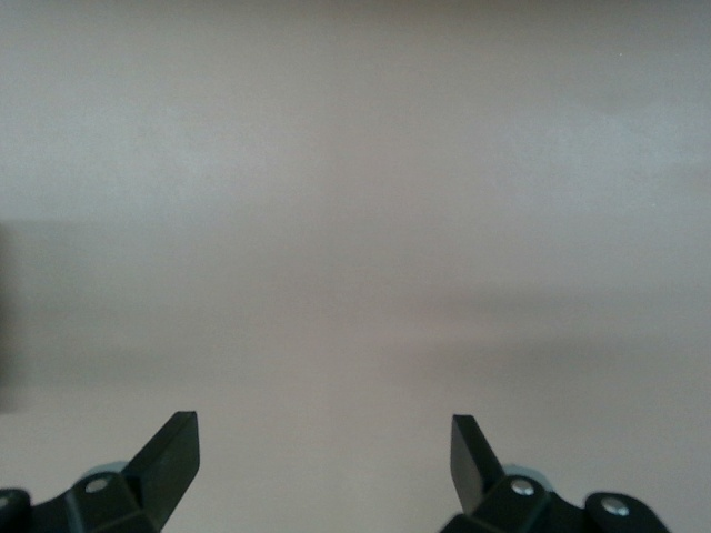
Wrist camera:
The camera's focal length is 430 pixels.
1000 mm — is the spot at pixel (x=146, y=260) closer than that to the camera?
Yes
What is the distance between the camera and the spot at pixel (x=359, y=69)?
524 mm
Camera distance of the spot at pixel (x=150, y=40)?
512 mm
Depth reading at the spot at pixel (x=112, y=73)?
515 mm
What is the true 3D distance from the spot at pixel (x=514, y=183) to the spot at pixel (x=146, y=260)?
478 mm
The spot at pixel (x=514, y=183) — depth?
546 mm
What's the distance to the spot at pixel (x=30, y=195) from the camera position?
528 mm
Give the depth of the spot at pixel (x=517, y=153) relative to the camera.
541 mm
